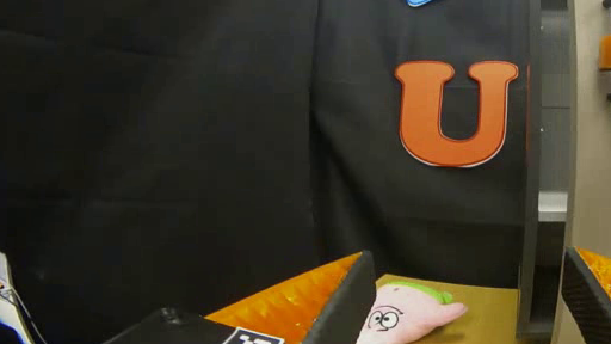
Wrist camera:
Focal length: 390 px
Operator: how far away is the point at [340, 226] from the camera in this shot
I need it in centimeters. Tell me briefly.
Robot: The depth is 107.9 cm.
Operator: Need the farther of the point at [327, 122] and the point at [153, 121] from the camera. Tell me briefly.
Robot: It would be the point at [327, 122].
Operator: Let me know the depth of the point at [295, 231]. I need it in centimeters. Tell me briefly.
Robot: Somewhere near 104.2 cm.
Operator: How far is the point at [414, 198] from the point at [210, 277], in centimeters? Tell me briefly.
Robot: Around 58.4 cm.
